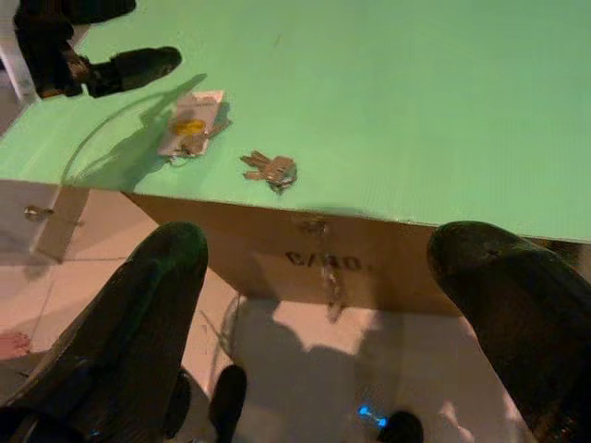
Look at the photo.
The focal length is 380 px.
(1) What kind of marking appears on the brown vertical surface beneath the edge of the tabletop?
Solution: Dark printed lettering appears on the brown surface.
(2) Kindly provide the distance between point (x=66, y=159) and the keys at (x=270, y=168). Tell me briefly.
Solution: A straight line from point (x=66, y=159) to the keys at (x=270, y=168) would be 9.5 in long.
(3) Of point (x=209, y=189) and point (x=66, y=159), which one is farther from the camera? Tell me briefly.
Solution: In this photo, of point (x=66, y=159) and point (x=209, y=189), the more distant one is point (x=66, y=159).
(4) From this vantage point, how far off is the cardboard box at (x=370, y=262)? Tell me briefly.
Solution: Along the camera's viewing axis, the cardboard box at (x=370, y=262) is 18.2 in out.
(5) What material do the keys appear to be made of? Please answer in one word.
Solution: Metal
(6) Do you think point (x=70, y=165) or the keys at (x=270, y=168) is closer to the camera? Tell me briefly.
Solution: Depth-wise, of point (x=70, y=165) and the keys at (x=270, y=168), the nearer is the keys at (x=270, y=168).
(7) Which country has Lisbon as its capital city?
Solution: Lisbon is the capital city of Portugal.
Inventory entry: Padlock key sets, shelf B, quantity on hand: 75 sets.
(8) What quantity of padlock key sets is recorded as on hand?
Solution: The recorded quantity on hand is 75 sets.
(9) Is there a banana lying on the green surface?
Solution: No, there is no banana on the green surface.
